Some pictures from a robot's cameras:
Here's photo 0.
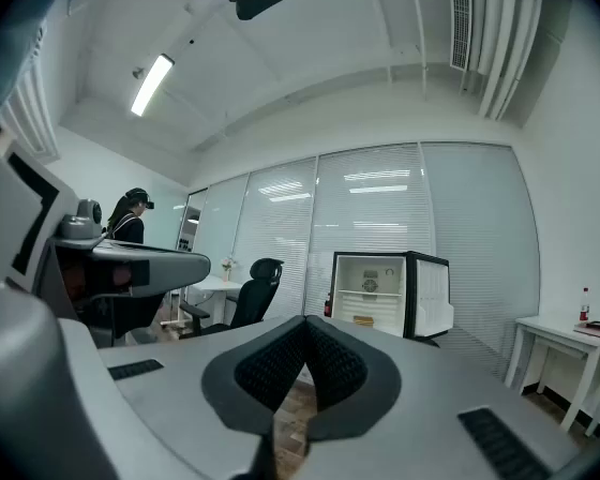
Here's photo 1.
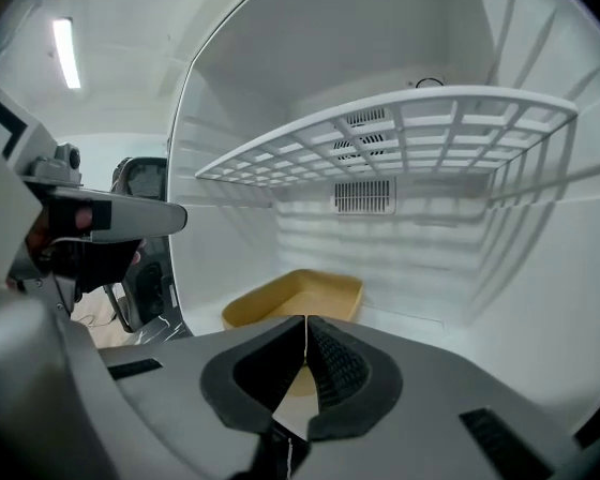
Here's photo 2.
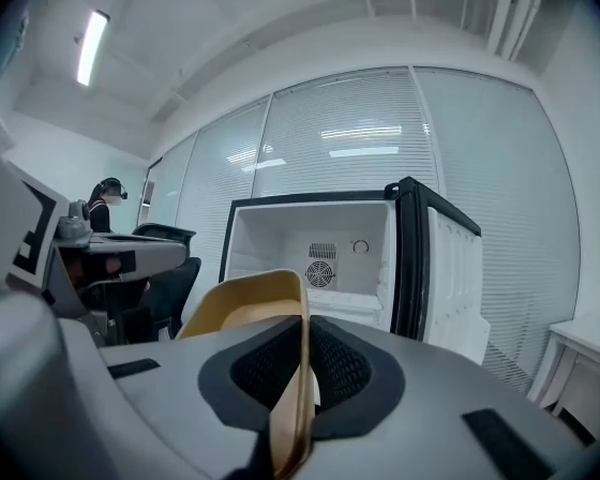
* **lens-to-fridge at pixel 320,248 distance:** 0.53 m
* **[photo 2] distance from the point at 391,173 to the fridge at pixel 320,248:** 0.54 m
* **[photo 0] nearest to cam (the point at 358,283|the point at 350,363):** the point at 350,363
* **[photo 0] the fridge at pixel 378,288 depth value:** 0.96 m
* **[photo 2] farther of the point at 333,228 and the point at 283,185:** the point at 283,185
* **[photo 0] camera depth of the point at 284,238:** 1.73 m
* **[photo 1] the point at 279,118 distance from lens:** 0.30 m
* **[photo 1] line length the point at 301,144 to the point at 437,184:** 0.19 m
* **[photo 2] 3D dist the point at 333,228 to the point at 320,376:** 0.44 m
